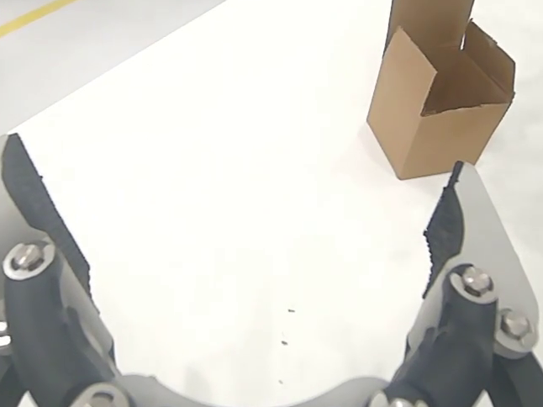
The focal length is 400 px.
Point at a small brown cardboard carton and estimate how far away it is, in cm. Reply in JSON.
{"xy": [446, 83], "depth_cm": 38.9}
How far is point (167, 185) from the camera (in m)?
0.38
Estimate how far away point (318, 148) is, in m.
0.40
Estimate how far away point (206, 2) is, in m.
1.87
